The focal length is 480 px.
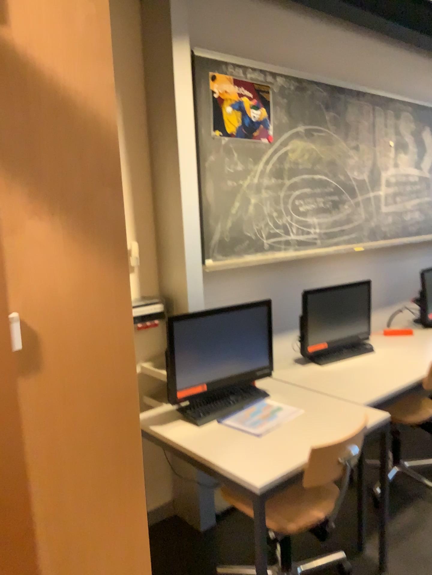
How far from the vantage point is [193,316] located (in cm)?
216

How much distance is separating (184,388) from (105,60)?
4.61ft

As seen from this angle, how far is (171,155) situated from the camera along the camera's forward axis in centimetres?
231

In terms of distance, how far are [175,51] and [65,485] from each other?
6.26 feet

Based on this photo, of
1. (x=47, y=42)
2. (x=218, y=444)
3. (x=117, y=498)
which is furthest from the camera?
(x=218, y=444)

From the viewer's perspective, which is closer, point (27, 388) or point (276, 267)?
point (27, 388)

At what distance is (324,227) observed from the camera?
9.90ft

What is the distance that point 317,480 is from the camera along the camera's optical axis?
1.79 metres

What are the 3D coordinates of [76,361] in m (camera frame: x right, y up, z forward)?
(-0.33, -0.19, 1.14)

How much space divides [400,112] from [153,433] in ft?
9.49

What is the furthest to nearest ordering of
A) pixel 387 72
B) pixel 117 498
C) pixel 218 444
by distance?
pixel 387 72 > pixel 218 444 > pixel 117 498

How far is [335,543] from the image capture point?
2264mm

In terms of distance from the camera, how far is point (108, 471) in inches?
48.4

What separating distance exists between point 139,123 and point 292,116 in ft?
3.10

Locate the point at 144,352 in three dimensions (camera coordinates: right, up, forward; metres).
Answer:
(-0.37, -0.38, 2.54)

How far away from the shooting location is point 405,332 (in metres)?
3.26

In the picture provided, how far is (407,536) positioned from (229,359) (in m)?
1.22

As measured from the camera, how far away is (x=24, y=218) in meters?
1.03

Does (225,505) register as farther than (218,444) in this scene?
Yes

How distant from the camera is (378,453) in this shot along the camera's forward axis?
8.43ft

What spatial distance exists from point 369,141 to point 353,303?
1.15m

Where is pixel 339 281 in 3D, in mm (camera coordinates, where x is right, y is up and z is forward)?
(908, 3, 3514)

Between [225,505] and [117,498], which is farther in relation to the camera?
[225,505]
